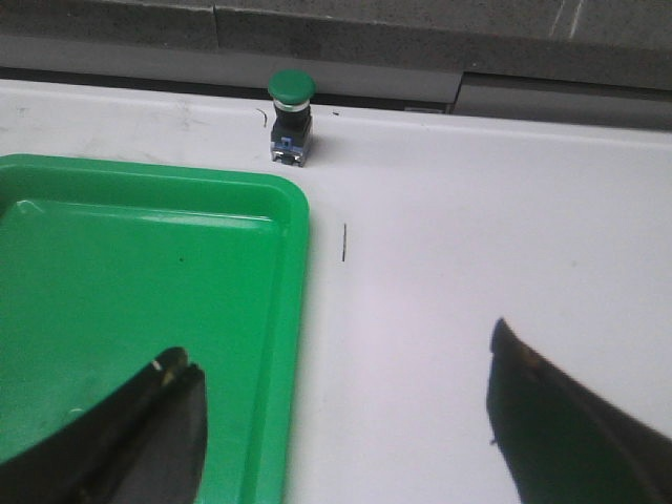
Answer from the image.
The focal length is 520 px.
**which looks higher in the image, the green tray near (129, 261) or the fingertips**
the green tray near (129, 261)

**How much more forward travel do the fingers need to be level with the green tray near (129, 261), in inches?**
10.2 inches

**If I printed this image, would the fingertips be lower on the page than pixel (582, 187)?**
yes

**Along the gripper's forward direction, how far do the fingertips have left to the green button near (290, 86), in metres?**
0.331 metres

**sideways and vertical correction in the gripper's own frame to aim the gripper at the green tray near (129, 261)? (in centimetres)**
15.7 centimetres to the left, then 8.1 centimetres down

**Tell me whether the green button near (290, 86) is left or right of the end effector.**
left

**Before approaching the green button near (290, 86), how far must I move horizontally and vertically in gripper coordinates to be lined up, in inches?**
1.6 inches to the left, then 1.6 inches up

